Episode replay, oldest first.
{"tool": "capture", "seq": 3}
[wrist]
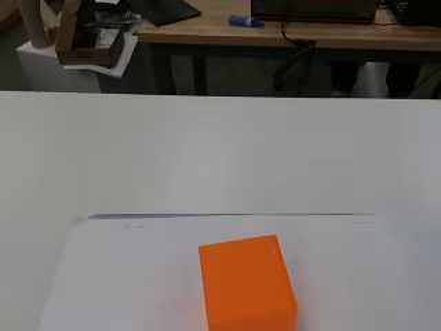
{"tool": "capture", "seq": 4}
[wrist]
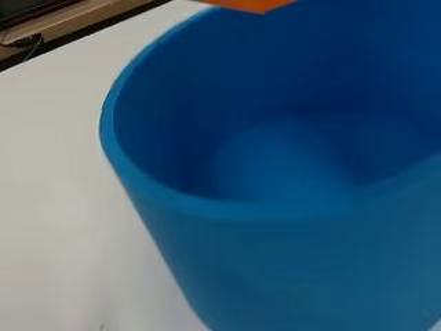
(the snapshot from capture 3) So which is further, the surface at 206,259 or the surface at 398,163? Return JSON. {"value": "surface at 398,163"}
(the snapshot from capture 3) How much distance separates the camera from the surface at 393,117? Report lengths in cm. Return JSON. {"value_cm": 69.3}
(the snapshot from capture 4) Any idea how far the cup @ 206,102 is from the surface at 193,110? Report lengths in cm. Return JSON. {"value_cm": 1.1}
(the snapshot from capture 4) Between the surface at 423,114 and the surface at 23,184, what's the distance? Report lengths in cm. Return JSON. {"value_cm": 29.4}
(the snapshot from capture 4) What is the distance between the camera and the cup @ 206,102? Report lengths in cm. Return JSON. {"value_cm": 25.5}
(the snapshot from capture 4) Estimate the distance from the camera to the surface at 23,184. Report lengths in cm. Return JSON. {"value_cm": 33.7}
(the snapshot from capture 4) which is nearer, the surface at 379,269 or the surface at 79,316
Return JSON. {"value": "surface at 379,269"}
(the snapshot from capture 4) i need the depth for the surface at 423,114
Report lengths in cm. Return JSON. {"value_cm": 24.7}
